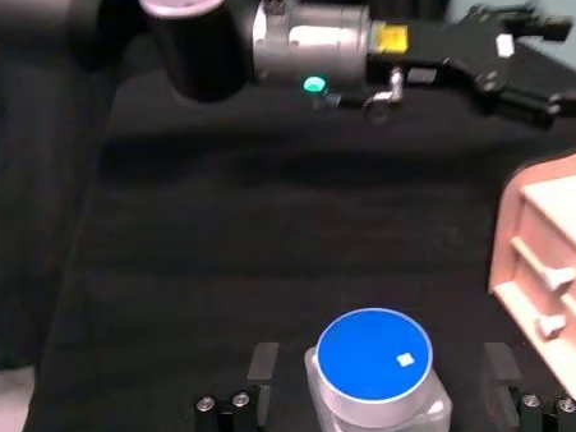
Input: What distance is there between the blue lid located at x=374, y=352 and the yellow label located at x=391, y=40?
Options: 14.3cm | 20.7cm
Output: 20.7cm
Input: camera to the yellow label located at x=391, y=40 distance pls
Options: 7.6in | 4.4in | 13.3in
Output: 13.3in
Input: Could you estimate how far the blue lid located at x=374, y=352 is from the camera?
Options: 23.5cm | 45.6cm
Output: 23.5cm
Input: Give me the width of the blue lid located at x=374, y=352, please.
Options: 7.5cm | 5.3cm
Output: 5.3cm
